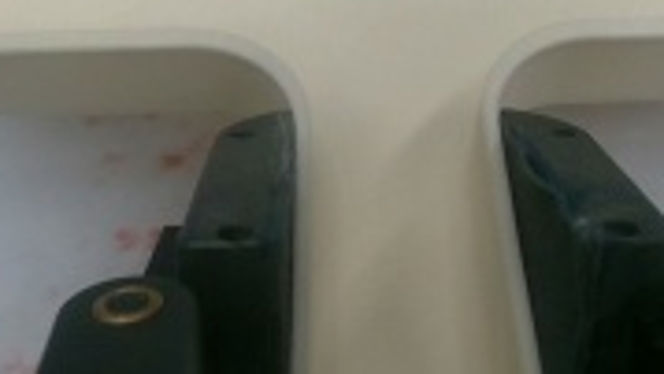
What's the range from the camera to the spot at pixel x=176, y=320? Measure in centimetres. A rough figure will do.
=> 6 cm
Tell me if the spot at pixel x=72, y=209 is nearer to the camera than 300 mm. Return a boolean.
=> true
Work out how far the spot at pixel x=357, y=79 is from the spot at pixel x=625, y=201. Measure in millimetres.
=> 55 mm
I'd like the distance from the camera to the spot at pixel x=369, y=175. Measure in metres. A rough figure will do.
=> 0.11 m
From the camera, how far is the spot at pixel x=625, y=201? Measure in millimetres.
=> 74 mm
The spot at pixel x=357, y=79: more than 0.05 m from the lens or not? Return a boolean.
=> true
